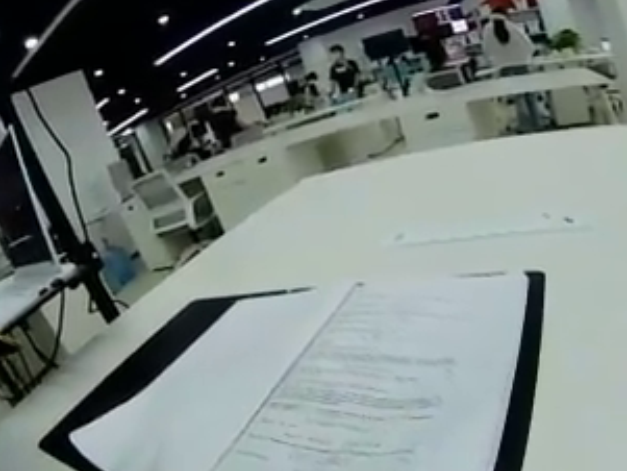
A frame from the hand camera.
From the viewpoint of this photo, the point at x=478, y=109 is 254 cm away.
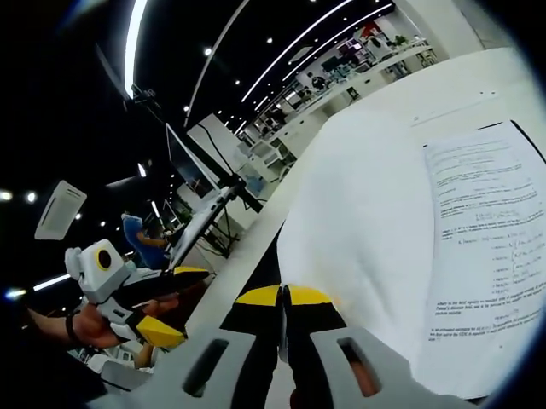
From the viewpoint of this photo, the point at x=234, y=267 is 41 cm away.
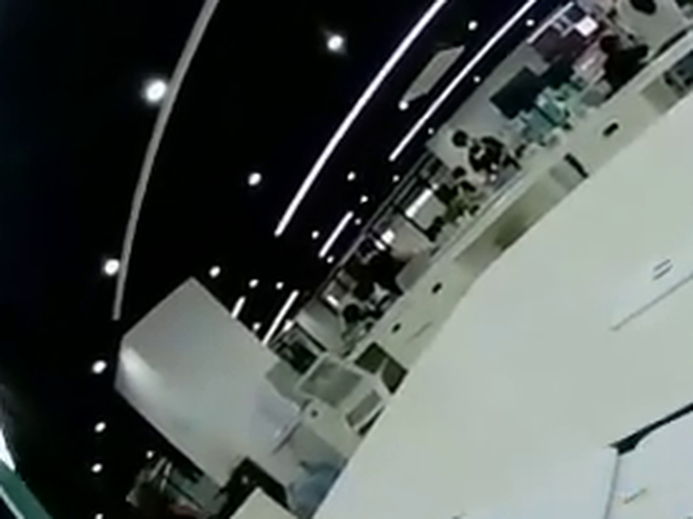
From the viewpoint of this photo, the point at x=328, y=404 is 335 cm away.
